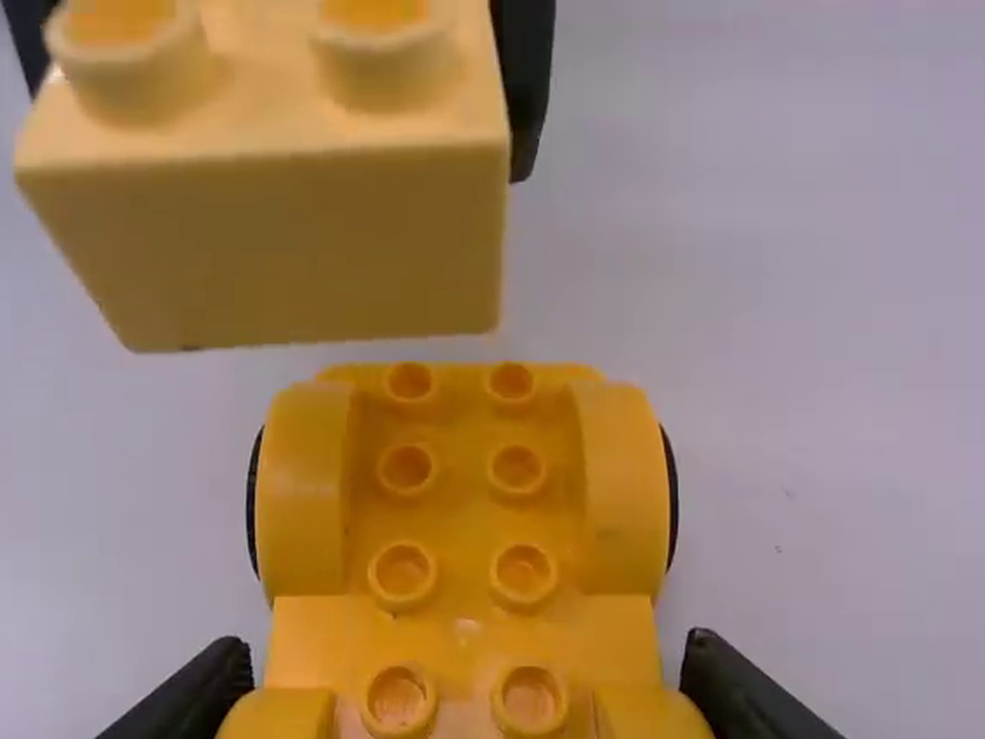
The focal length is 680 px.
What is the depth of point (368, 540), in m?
0.091
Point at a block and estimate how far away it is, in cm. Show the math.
Pixel: (254, 172)
Endpoints: (16, 176), (507, 176)
Size in the image = 507 − 16 = 491 px
Physical size ≈ 3.3 cm
Distance = focal length × physical size ÷ size in the image = 680 × 3.3 ÷ 491 = 4.6 cm
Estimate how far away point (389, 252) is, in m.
0.051
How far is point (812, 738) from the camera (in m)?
0.066
